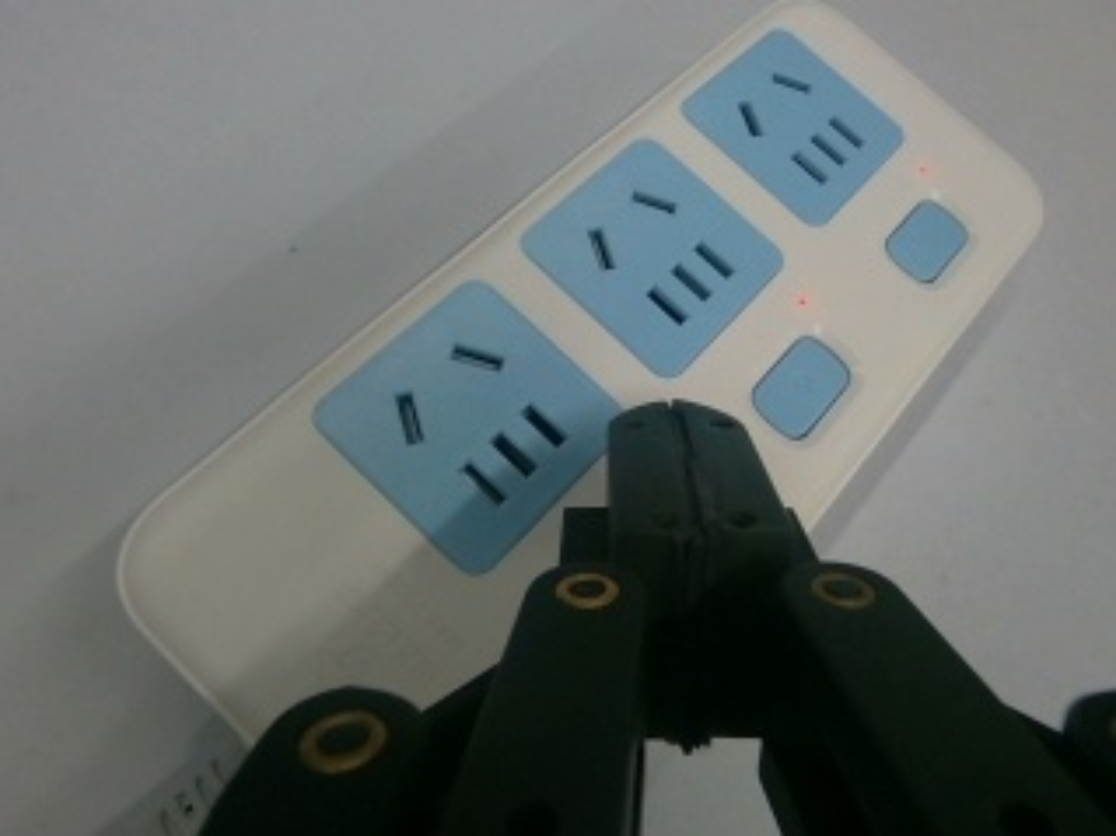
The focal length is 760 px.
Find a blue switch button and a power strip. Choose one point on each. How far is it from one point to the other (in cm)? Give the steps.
Blue switch button: at (806, 379), depth ≈ 12.6 cm
Power strip: at (750, 267), depth ≈ 13.0 cm
Difference across the image ≈ 2.1 cm
Depth difference = 13.0 − 12.6 = 0.4 cm
Total distance = √(difference across the image² + depth difference²) = √(2.1² + 0.4²) = 2.1 cm
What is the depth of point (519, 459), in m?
0.112
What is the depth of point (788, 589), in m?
0.072
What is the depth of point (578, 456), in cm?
11.4
